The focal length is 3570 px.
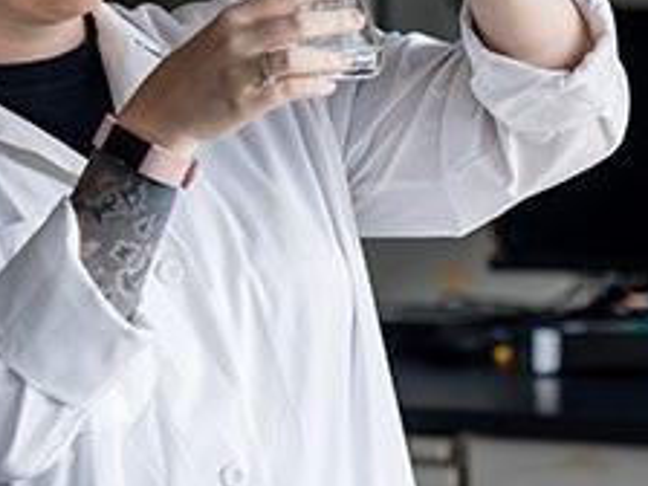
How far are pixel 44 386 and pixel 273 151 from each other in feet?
1.20

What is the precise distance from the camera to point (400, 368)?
13.5 feet

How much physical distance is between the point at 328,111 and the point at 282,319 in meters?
0.20

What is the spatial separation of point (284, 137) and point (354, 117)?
2.9 inches

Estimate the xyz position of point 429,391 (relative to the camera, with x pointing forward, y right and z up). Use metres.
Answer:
(3.92, 0.12, -0.16)

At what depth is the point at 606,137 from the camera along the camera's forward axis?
8.27 ft

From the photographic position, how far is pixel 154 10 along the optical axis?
266 cm

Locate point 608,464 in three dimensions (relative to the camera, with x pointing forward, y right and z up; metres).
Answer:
(3.71, 0.30, -0.23)

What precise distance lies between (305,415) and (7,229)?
240 mm

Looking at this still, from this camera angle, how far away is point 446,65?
2.57m

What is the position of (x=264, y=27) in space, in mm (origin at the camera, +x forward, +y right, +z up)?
(2168, -36, 131)

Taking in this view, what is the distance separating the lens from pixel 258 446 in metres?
2.43

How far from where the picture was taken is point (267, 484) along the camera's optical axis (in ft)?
7.95

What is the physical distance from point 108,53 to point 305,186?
171mm

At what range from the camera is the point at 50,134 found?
2.52m

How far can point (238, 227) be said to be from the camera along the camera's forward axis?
248 cm

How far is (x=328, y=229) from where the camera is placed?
8.30 ft
